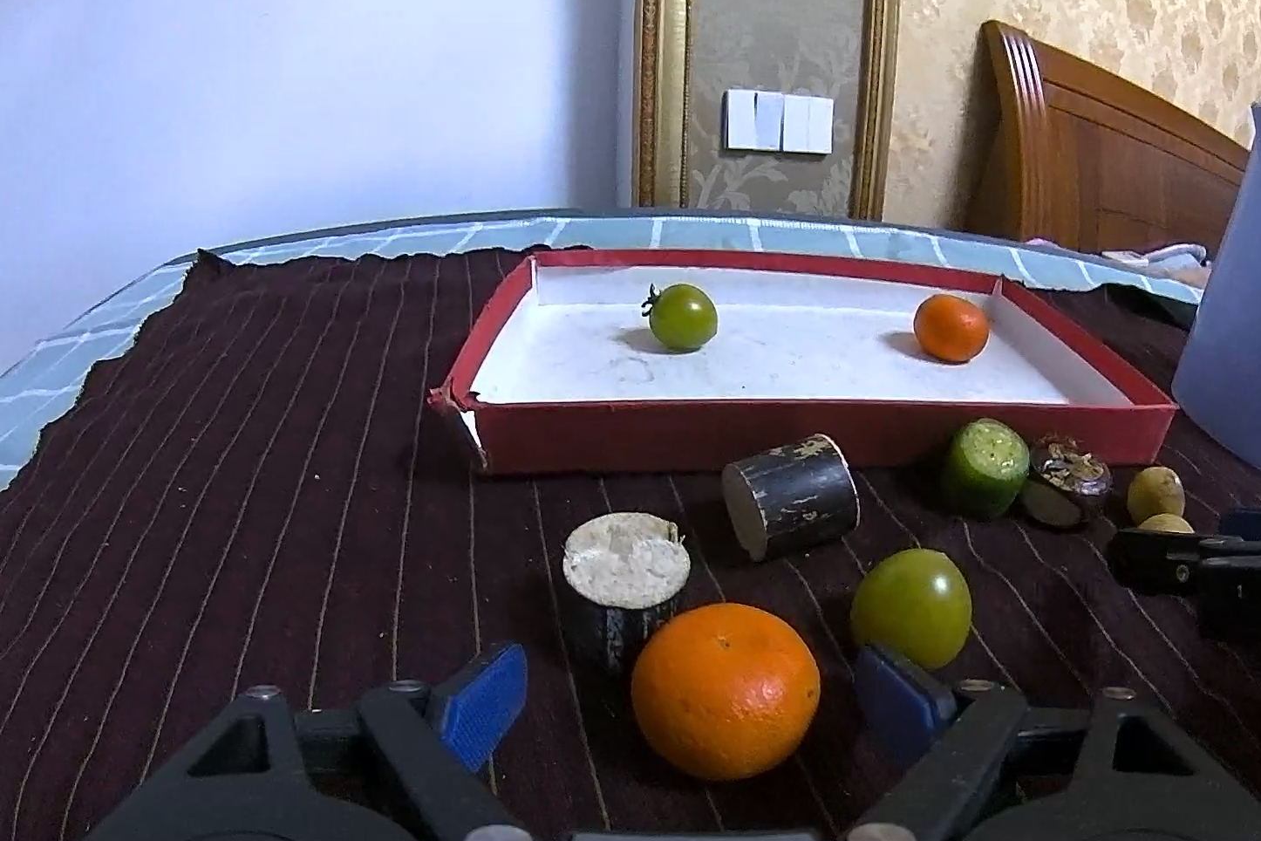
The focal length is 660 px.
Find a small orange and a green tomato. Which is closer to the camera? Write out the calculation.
Small orange: at (724, 686), depth ≈ 13.4 cm
Green tomato: at (680, 312), depth ≈ 31.9 cm
Compare the depths: 13.4 < 31.9
Closer to the camera: small orange
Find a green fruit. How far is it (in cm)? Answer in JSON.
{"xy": [913, 604], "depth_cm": 16.1}
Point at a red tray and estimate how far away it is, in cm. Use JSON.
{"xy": [559, 379], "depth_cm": 30.5}
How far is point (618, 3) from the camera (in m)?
0.752
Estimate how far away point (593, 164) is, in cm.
89.2
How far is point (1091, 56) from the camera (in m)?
0.954
